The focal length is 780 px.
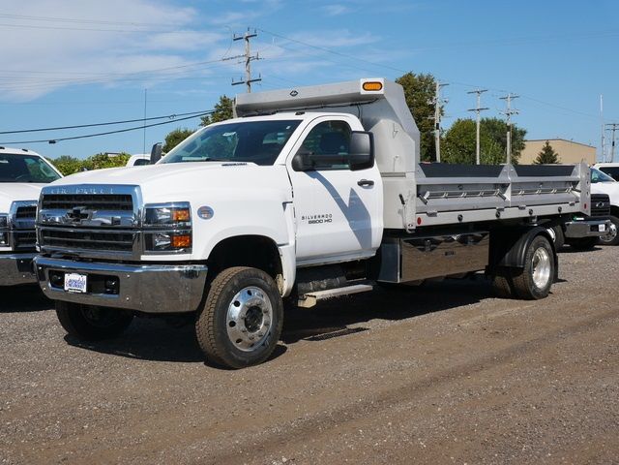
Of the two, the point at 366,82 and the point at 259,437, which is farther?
the point at 366,82

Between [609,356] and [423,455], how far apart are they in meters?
3.19

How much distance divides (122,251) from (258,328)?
1.34 m

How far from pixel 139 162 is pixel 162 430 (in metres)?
8.41

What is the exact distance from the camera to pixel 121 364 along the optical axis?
695cm

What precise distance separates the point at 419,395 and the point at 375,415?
583 millimetres

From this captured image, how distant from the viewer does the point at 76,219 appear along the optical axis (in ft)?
21.7

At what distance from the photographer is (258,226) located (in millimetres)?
6676

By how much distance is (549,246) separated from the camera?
419 inches

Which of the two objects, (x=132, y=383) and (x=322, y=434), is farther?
(x=132, y=383)

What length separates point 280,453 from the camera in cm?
467

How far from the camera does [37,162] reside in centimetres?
1134

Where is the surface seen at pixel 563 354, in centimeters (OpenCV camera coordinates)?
(233, 111, 714)

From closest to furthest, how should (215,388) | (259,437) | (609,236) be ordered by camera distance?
(259,437)
(215,388)
(609,236)

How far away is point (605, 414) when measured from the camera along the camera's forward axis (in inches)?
213

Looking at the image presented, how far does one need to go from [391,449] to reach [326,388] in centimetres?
137

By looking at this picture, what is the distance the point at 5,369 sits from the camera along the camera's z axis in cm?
685

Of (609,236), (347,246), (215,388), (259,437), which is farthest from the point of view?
(609,236)

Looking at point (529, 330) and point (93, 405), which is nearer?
point (93, 405)

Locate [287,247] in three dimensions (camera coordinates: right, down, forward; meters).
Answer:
(-0.20, 0.13, 7.00)

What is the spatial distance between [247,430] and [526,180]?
20.3 ft

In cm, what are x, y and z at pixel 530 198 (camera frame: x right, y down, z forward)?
(288, -45, 1016)

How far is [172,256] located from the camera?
618 centimetres
